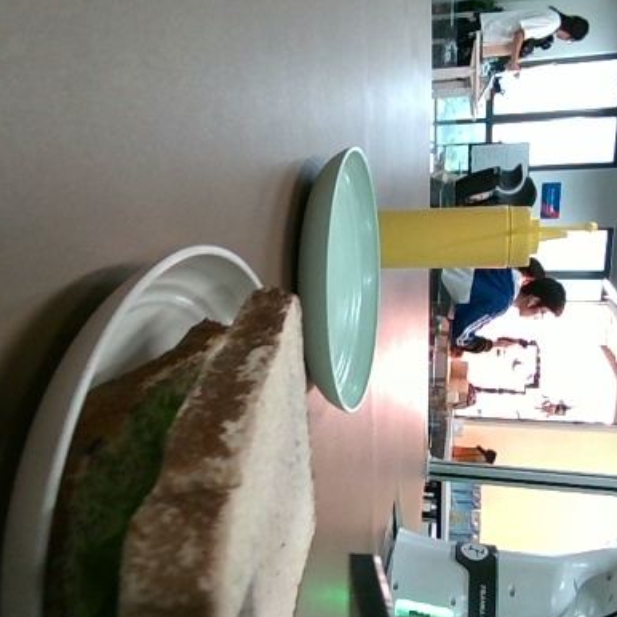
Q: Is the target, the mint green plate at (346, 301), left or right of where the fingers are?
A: right
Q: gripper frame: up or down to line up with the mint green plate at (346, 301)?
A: up
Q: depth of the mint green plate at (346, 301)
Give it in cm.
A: about 53.8 cm
